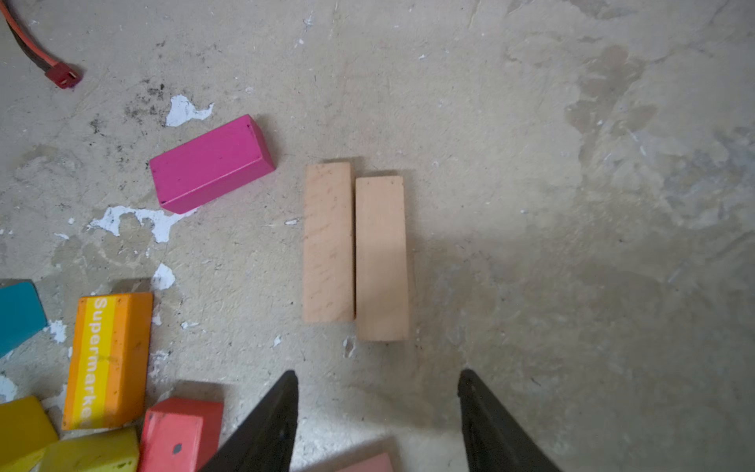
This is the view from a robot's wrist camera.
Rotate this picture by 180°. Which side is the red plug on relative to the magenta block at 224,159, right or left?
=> right
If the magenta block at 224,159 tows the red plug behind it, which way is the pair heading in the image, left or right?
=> right
